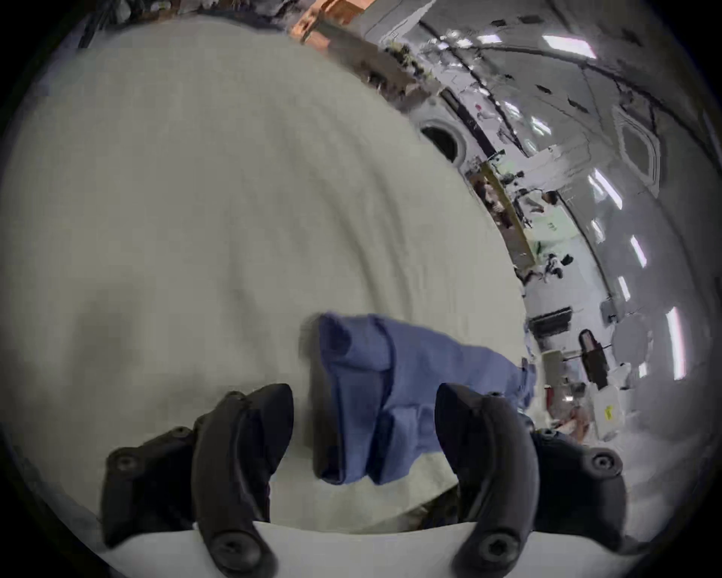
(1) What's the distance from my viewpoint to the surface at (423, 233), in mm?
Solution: 295 mm
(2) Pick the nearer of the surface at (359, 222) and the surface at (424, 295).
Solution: The surface at (359, 222)
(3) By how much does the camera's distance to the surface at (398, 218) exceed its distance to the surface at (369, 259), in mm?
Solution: 65 mm
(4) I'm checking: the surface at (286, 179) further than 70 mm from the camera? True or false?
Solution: True
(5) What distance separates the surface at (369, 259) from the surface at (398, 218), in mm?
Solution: 98 mm
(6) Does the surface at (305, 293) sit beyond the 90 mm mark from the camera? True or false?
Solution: True
